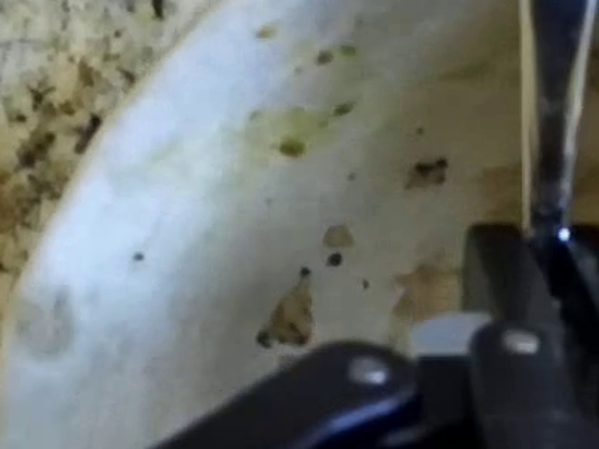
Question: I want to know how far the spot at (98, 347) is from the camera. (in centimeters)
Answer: around 18.6 centimeters

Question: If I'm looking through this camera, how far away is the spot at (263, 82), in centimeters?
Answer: around 17.6 centimeters

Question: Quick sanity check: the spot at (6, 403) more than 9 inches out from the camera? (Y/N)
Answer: N

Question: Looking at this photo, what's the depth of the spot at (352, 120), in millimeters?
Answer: around 189 millimeters

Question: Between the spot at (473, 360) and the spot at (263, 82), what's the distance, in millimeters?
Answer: around 69 millimeters

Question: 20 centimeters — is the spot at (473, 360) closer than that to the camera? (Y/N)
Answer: Y

